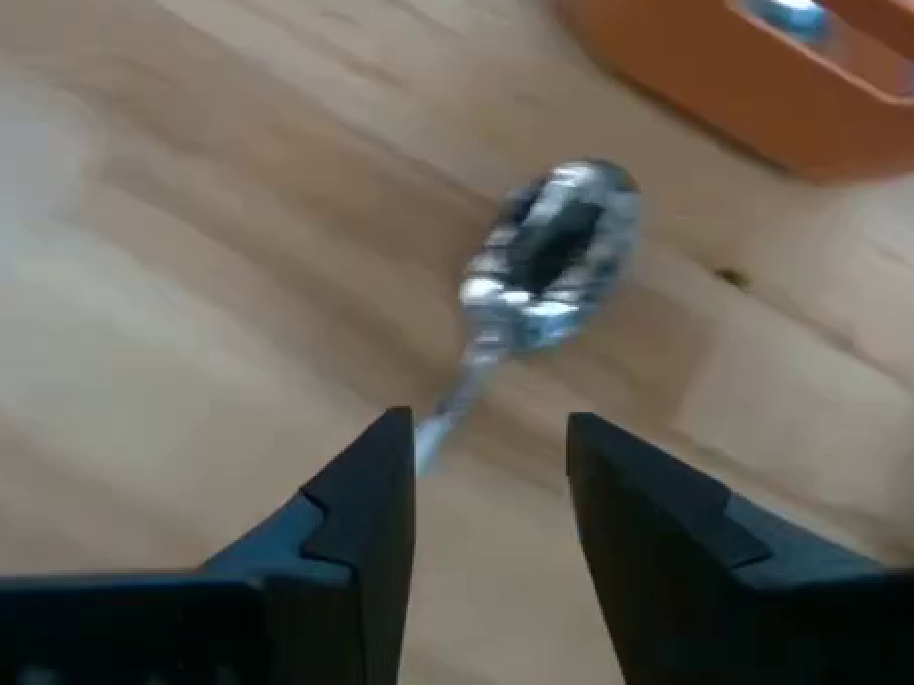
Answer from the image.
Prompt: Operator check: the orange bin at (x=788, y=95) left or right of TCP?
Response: To line up with the orange bin at (x=788, y=95), the gripper must shift right.

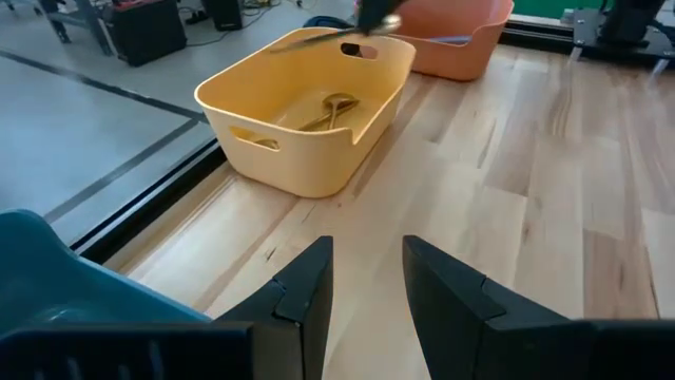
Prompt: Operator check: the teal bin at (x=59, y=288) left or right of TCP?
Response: To line up with the teal bin at (x=59, y=288), the gripper must shift left.

